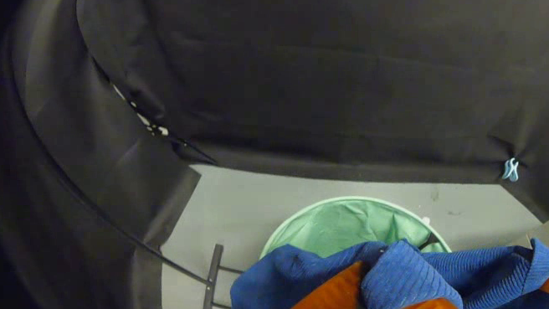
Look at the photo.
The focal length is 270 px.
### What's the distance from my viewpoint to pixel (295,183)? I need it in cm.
About 100.2 cm

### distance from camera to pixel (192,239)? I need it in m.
About 0.822 m

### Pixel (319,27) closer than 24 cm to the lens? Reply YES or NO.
NO

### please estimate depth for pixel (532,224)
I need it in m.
About 0.783 m

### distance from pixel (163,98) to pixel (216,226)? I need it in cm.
About 47.5 cm

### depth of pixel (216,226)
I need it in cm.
About 86.2 cm

